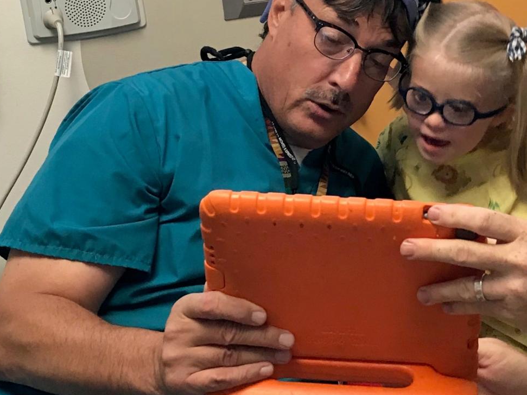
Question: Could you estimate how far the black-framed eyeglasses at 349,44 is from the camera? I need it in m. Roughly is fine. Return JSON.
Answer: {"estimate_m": 1.4}

